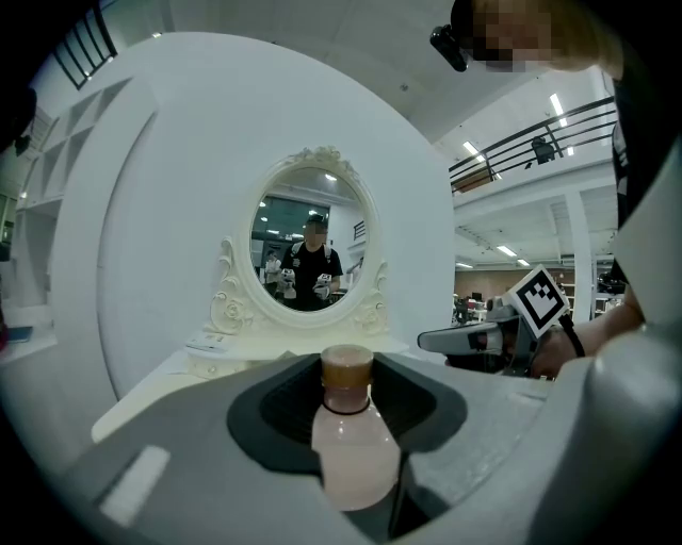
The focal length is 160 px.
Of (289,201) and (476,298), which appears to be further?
(476,298)

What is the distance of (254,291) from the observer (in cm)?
47.4

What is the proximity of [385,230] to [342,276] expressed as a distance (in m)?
0.278

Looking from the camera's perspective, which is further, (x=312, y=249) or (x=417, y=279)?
(x=417, y=279)

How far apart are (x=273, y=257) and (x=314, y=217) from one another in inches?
8.43

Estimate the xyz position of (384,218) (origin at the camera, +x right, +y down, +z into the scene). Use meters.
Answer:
(0.186, -0.245, 0.677)

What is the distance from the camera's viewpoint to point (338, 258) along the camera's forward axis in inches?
24.53

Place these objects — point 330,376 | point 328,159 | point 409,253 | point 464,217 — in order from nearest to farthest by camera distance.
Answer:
point 330,376 < point 328,159 < point 409,253 < point 464,217

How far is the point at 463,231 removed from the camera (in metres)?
2.991

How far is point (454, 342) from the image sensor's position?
16.6 centimetres

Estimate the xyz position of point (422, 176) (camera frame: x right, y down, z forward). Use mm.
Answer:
(478, -584, 813)

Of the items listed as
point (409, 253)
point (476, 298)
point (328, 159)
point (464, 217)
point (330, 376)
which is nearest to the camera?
point (330, 376)

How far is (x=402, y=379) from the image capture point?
7.2cm

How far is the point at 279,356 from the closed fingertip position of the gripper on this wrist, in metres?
0.389

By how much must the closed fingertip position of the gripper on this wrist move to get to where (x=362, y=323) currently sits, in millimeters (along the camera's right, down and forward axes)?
(74, 142, 510)

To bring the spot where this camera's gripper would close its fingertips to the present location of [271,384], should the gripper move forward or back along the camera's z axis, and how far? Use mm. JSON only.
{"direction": "back", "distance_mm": 49}

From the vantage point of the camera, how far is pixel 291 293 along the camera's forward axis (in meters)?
0.556

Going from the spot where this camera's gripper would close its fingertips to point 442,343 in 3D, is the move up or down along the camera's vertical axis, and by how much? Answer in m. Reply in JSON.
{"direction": "down", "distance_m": 0.035}

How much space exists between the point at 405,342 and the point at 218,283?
814 millimetres

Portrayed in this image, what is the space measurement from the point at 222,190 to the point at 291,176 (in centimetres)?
26.0

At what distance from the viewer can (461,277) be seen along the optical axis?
184.81 inches

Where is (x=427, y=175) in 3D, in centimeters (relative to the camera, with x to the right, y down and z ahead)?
(53.1, -61.5, 83.6)

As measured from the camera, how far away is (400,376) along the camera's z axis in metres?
0.074

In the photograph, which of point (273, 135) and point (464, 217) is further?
point (464, 217)

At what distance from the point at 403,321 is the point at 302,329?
1.519ft

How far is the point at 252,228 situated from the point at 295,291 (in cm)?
26.8

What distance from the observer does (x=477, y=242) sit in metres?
3.186
